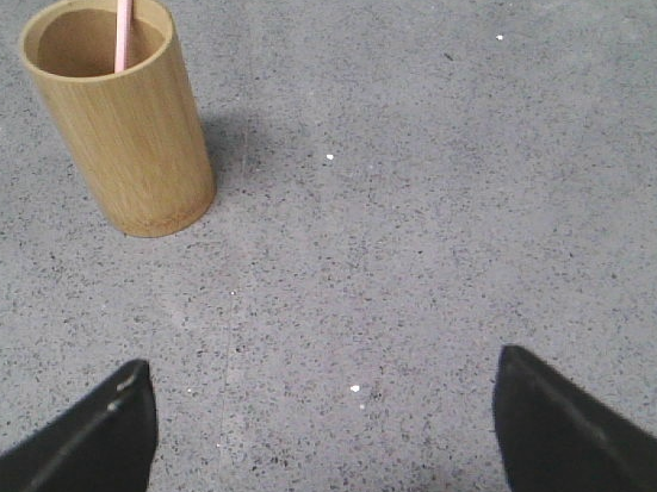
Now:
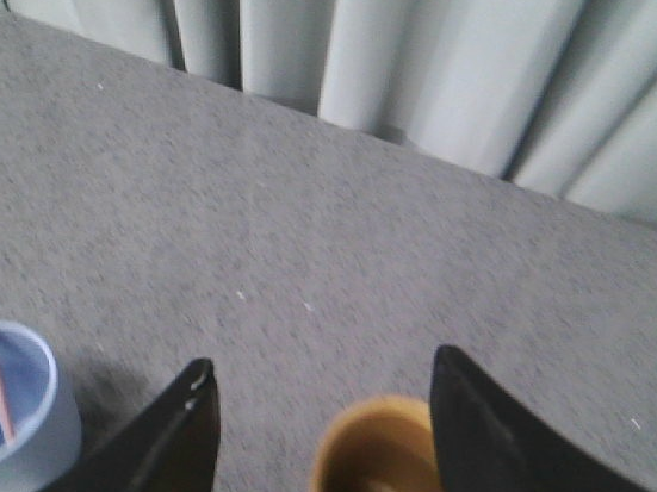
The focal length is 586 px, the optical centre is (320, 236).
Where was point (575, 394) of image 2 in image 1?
[304, 58]
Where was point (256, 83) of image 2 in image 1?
out of view
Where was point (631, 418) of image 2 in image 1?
[350, 58]
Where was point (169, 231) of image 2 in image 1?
out of view
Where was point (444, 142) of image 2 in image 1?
out of view
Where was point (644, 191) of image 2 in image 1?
out of view
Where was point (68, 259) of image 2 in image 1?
out of view
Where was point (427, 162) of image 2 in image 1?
out of view
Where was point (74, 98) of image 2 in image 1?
out of view
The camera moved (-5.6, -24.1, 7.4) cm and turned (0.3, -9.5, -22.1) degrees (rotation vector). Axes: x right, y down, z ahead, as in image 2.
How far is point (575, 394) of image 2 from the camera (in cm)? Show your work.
Match in image 1: (304, 58)
Lens distortion: small
Without the rotation = (304, 58) rotated by (-0.3, 9.5, 22.1) degrees = (468, 84)
Parallax in y = 84 - 394 = -310 px
Pixels from centre = 84 - 236 = -152 px
Depth = (focal length × move down - pixels from centre × move ahead) / parallax = (586 × (-24.1) - (-152) × 7.4) / (-310) = (-14122.6 - (-1124.8)) / (-310) = -12997.8 / (-310) = 41.9 cm
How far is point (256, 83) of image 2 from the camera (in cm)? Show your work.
Match in image 1: out of view, so can't triangulate
Depth ≈ 58.9 cm
